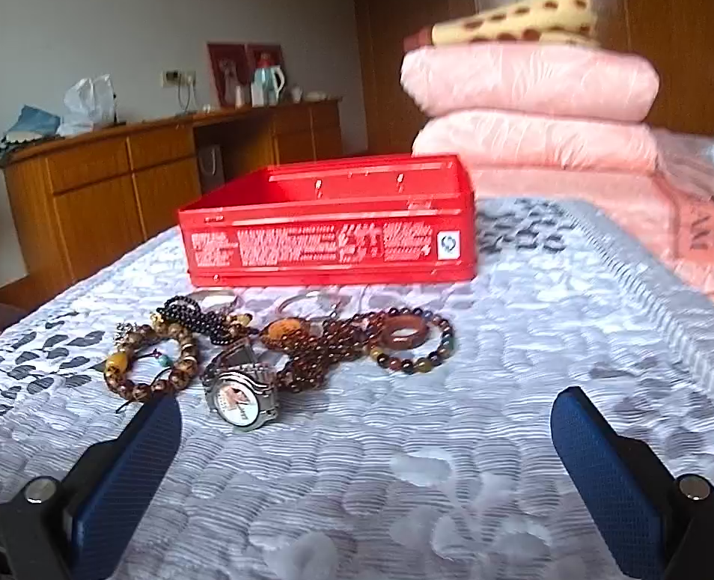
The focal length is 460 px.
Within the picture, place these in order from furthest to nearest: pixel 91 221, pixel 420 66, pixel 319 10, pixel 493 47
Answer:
pixel 319 10
pixel 91 221
pixel 420 66
pixel 493 47

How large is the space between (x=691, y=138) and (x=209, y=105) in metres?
2.68

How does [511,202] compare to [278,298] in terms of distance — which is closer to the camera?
[278,298]

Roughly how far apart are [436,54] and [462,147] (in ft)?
0.85

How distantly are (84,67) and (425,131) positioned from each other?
177.6cm

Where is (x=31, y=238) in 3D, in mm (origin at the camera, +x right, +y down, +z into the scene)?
(-1360, -192, 1560)

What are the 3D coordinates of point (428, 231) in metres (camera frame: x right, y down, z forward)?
(0.053, -0.043, 0.338)

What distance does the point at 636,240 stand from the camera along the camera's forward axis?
39.0 cm

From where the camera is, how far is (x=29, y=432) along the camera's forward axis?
0.20m

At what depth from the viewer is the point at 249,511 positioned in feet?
0.52

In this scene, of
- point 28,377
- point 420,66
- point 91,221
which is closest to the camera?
point 28,377

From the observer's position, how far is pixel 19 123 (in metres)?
1.43

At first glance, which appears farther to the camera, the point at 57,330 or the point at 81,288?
the point at 81,288

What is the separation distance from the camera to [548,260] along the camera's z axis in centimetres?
37.0

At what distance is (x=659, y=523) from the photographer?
0.06m

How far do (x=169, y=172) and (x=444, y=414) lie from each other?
1.95 meters

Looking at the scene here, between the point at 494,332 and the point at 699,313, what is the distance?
0.15 metres

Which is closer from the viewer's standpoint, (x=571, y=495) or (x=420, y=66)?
(x=571, y=495)

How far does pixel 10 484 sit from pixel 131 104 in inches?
95.75

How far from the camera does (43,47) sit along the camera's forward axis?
5.075 feet

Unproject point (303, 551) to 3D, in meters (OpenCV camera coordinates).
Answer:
(-0.019, 0.090, 0.139)

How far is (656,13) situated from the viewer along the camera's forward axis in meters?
2.39

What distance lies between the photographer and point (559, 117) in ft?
3.23
